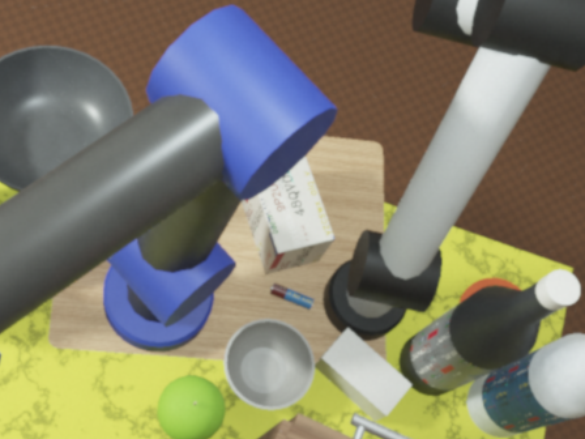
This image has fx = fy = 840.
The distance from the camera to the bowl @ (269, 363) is 0.932m.
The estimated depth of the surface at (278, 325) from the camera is 0.920m.
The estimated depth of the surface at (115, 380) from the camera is 0.893m.
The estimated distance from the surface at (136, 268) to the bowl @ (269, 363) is 0.238m.
